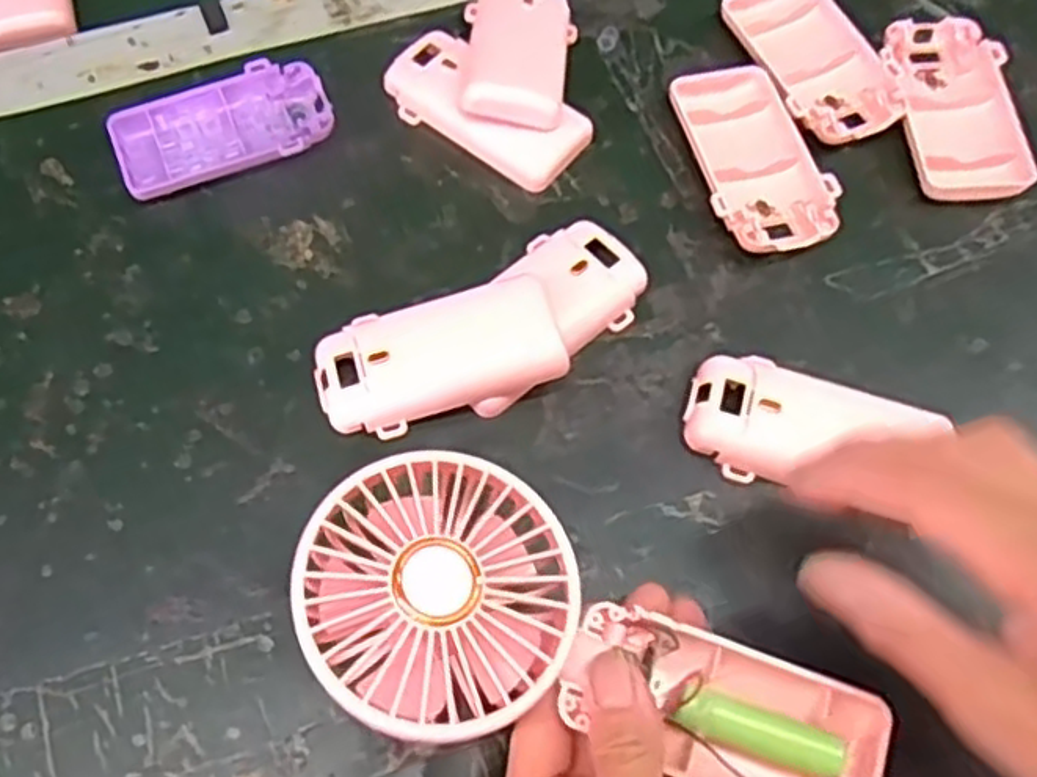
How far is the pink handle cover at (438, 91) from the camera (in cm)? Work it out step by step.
Opposite edges: (395, 58), (569, 166)
Actual size ~ 9.3 cm
Apparent size = sqrt((569 - 395)**2 + (166 - 58)**2) = 205 px
Focal length ~ 920 px
Depth = focal length * actual size / apparent size = 920 * 9.3 / 205 = 41.7 cm
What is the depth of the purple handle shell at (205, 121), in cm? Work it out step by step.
Opposite edges: (116, 158), (324, 89)
Actual size ~ 9.9 cm
Apparent size = sqrt((324 - 116)**2 + (158 - 89)**2) = 219 px
Depth = focal length * actual size / apparent size = 920 * 9.9 / 219 = 41.6 cm
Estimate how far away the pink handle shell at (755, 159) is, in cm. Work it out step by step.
Opposite edges: (695, 73), (811, 246)
Actual size ~ 9.0 cm
Apparent size = sqrt((811 - 695)**2 + (246 - 73)**2) = 208 px
Depth = focal length * actual size / apparent size = 920 * 9.0 / 208 = 39.8 cm
